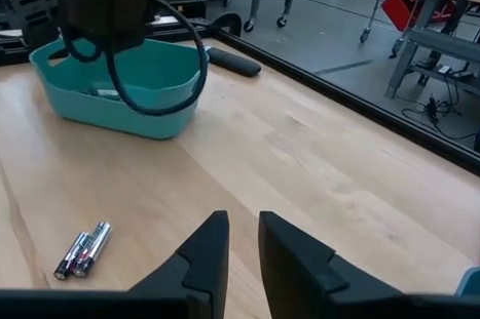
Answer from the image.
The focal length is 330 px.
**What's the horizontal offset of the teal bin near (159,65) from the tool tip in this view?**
About 3.6 inches left, I think.

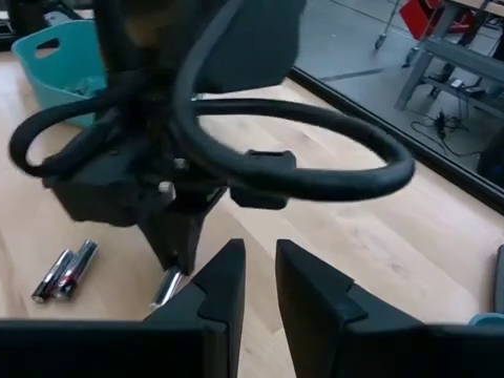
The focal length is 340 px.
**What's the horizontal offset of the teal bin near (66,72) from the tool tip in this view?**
About 8.9 inches left, I think.

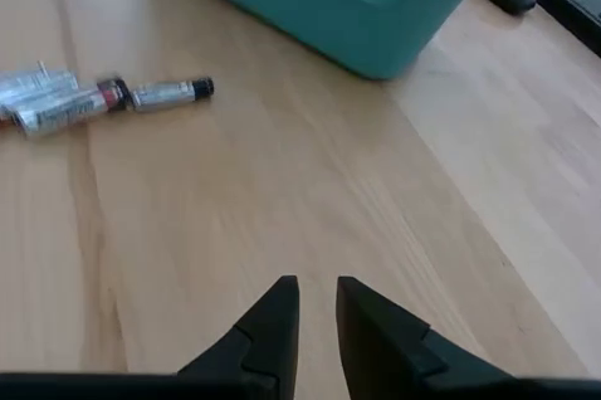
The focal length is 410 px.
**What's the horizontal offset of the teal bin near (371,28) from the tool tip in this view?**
About 1.7 inches right, I think.

